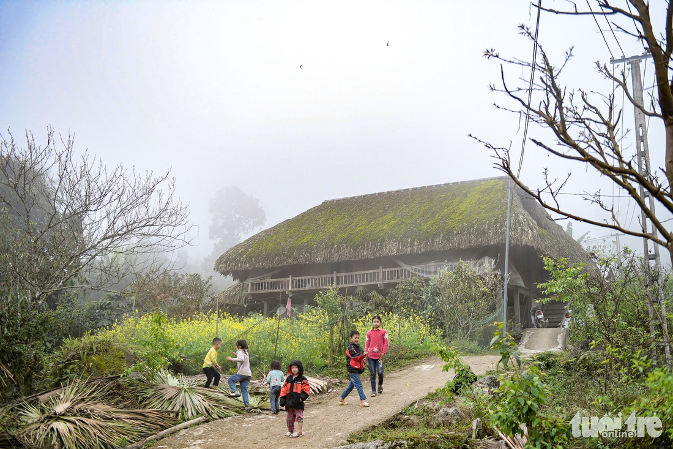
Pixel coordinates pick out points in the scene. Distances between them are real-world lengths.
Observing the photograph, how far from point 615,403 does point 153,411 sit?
224 inches

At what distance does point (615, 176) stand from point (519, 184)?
1.92 feet

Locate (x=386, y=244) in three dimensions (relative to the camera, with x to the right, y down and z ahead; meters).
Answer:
(1.82, 0.74, 18.39)

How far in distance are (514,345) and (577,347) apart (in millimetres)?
6495

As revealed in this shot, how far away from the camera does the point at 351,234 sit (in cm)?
1969

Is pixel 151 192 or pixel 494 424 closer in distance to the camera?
pixel 494 424

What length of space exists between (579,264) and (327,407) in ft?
15.8

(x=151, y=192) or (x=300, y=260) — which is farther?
(x=300, y=260)

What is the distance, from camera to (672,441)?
149 inches

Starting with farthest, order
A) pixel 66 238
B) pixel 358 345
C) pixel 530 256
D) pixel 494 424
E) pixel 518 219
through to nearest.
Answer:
pixel 530 256, pixel 518 219, pixel 66 238, pixel 358 345, pixel 494 424

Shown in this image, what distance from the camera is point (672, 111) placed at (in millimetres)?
3117

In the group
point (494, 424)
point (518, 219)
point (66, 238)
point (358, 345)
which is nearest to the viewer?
point (494, 424)

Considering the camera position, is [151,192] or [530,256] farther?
[530,256]

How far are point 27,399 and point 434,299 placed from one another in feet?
36.2

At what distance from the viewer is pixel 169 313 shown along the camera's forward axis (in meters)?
19.7

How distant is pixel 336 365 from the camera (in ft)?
35.4

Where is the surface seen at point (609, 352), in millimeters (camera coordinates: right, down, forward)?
(2840, 1332, 5262)

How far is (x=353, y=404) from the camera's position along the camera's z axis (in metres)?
7.89

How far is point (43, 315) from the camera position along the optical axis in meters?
8.36

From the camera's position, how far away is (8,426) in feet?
17.9

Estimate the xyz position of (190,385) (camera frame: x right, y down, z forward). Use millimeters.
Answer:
(-2329, 2569, 8062)

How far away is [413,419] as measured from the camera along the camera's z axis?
630cm

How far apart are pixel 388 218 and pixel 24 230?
504 inches
